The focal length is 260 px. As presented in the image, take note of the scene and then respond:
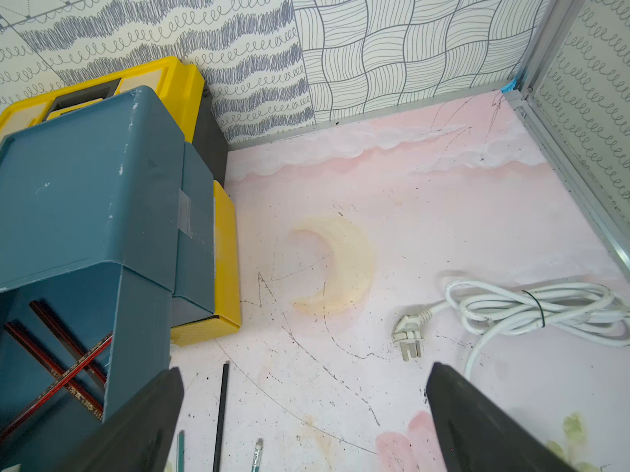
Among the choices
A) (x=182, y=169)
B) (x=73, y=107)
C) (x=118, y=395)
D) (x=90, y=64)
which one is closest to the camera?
(x=118, y=395)

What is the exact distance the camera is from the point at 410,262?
0.37 m

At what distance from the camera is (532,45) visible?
0.47 metres

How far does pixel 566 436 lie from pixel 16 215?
0.54 meters

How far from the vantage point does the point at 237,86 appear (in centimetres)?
47.5

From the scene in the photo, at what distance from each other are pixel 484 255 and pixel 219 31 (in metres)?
0.49

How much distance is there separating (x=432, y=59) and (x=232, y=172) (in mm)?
412

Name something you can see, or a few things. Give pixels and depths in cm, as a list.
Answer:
- drawer (29, 359): 22.9 cm

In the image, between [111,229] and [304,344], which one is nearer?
[111,229]

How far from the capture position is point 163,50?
0.41 metres

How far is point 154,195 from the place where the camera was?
238 mm

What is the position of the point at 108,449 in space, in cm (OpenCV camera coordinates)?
(-4.9, 4.7, 6.1)

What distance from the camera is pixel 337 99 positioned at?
1.701ft

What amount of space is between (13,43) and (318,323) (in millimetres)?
616

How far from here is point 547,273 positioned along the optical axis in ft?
1.11

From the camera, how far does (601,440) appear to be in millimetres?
265

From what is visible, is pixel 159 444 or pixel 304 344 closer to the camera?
pixel 159 444

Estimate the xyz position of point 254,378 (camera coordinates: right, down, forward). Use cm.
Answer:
(-7.9, 17.1, 33.9)
